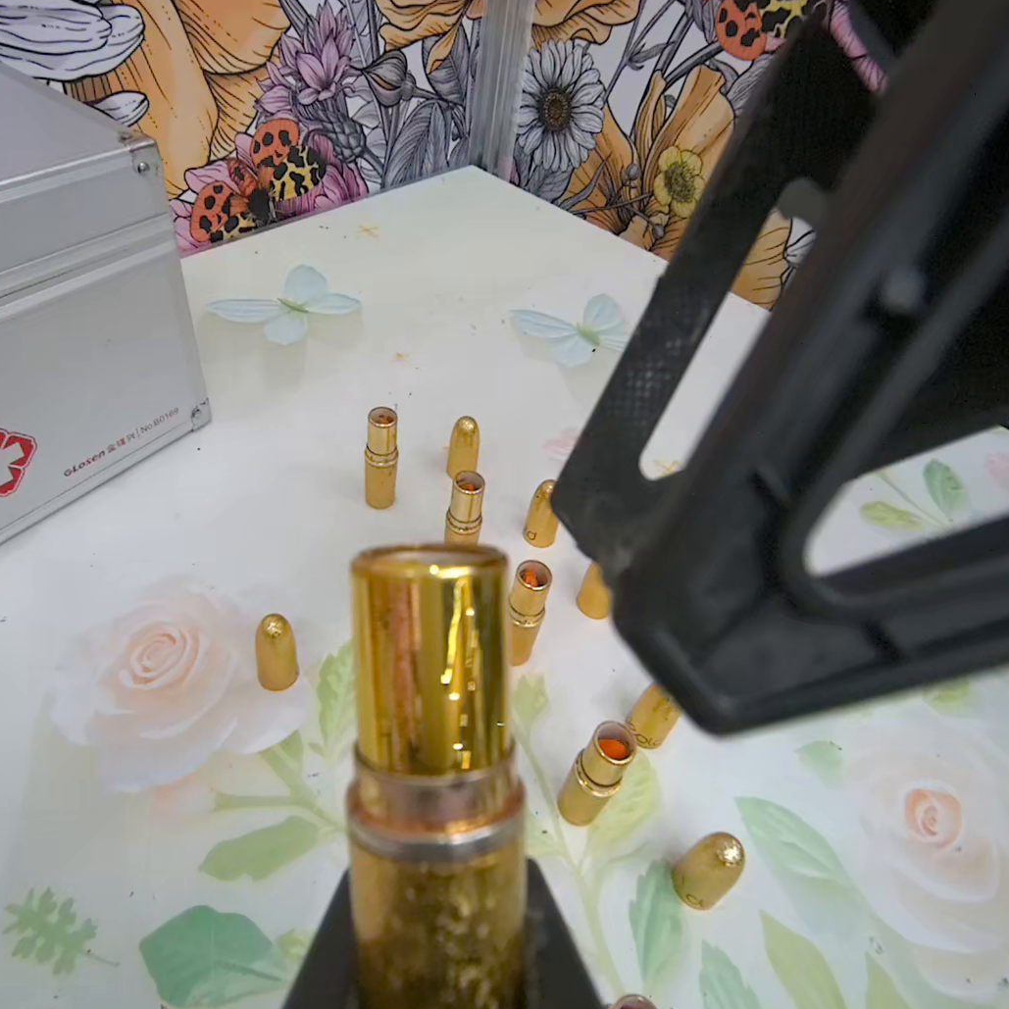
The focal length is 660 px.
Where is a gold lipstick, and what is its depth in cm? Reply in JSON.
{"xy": [437, 795], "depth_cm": 6.5}
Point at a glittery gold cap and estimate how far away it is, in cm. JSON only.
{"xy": [430, 590], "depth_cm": 6.3}
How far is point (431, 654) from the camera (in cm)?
6.4
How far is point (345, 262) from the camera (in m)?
0.599
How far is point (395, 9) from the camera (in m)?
0.641
